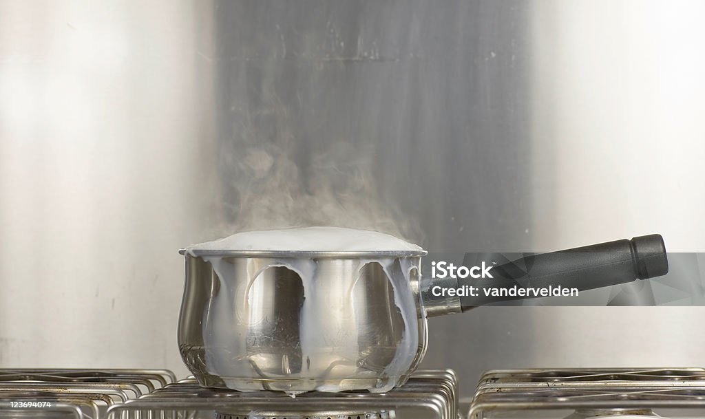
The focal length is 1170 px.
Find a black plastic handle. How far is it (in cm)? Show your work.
Position in the image: (577, 268)
Edge pixels: (459, 283), (665, 252)
Span in pixels = sqrt((665 - 459)**2 + (283 - 252)**2) = 208 px
True span ~ 14.7 cm
Distance from the camera = focal length * true span / span in pixels = 1170 * 14.7 / 208 = 82.7 cm
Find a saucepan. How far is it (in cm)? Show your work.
Position in the image: (354, 305)
Edge pixels: (178, 326), (665, 263)
Span in pixels = sqrt((665 - 178)**2 + (326 - 263)**2) = 491 px
True span ~ 28.5 cm
Distance from the camera = focal length * true span / span in pixels = 1170 * 28.5 / 491 = 67.9 cm
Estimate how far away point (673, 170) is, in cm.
89.8
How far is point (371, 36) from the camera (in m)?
0.921
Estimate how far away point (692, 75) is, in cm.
89.5
